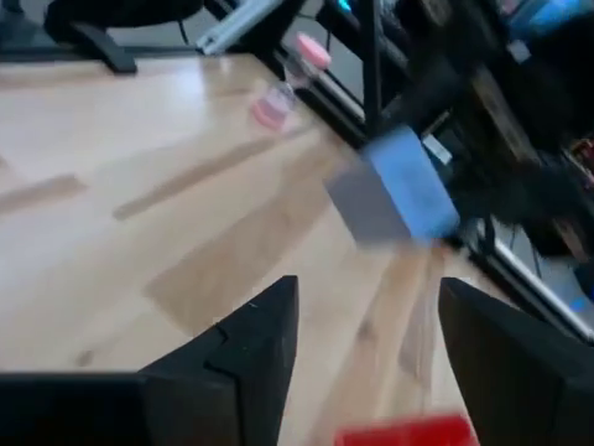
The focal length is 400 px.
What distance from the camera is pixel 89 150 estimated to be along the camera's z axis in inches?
11.40

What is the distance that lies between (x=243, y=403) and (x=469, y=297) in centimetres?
5.4

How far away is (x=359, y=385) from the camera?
29.0 cm

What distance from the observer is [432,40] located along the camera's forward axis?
0.656ft

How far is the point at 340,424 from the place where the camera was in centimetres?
26.0

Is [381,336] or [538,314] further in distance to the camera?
[538,314]

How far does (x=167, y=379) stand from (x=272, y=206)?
13.11 inches

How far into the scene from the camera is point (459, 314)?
0.089 metres

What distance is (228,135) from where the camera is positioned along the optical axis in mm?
406

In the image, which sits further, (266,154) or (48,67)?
(266,154)

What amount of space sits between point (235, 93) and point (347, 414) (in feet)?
1.189

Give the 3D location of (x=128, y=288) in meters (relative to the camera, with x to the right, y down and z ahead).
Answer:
(-0.096, 0.037, 0.239)

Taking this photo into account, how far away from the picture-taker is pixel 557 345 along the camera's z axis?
64 mm

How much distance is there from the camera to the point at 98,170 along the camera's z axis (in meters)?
0.282

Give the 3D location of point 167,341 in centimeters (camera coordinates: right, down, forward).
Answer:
(-7.2, 6.6, 23.1)

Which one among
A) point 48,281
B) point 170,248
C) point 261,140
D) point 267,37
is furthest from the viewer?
point 267,37

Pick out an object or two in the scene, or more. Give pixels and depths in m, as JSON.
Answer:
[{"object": "block", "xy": [394, 197], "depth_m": 0.169}]

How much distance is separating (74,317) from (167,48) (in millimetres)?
335
